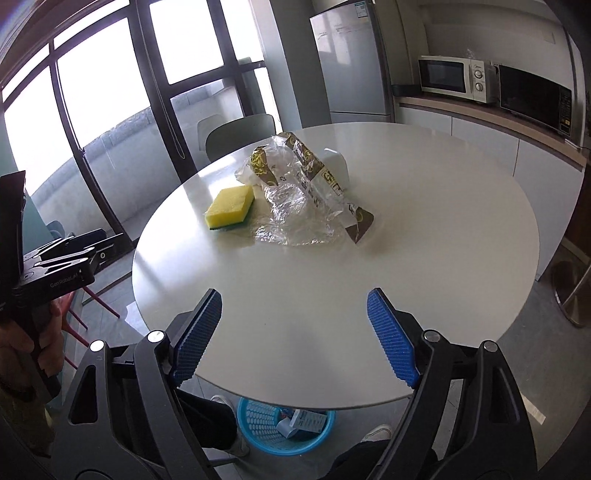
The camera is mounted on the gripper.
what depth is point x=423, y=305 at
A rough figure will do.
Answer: 16 centimetres
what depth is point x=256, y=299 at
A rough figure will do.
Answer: 21 centimetres
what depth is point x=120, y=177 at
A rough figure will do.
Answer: 159 centimetres
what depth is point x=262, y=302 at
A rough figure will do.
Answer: 21 centimetres
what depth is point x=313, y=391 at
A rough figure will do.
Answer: 13 centimetres
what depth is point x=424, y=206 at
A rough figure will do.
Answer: 26 centimetres
